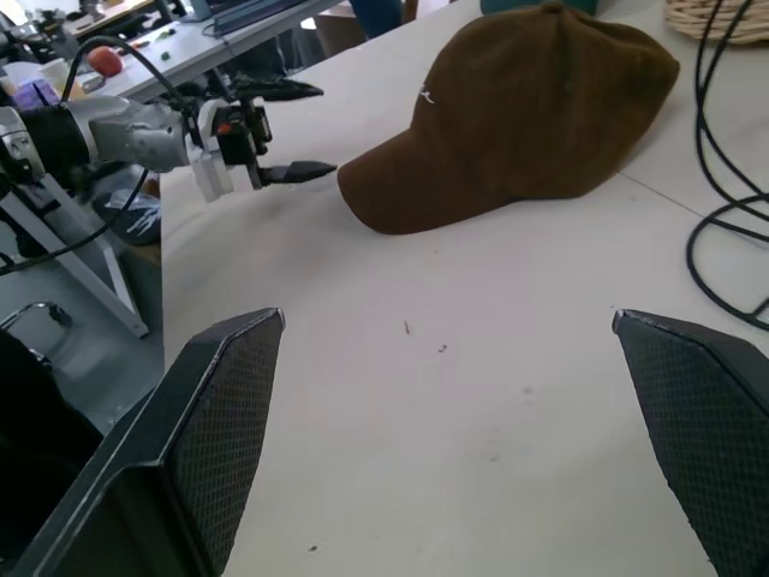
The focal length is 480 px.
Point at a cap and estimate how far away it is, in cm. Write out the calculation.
Location: (542, 108)
Edges: (426, 230), (603, 23)
Span in pixels = sqrt((603 - 426)^2 + (230 - 23)^2) = 272 px
Physical span ≈ 21.7 cm
Depth = focal length * physical span / span in pixels = 480 * 21.7 / 272 = 38.3 cm
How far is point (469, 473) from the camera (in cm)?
24.9
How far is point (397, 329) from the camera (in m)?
0.338
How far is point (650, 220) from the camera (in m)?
0.340
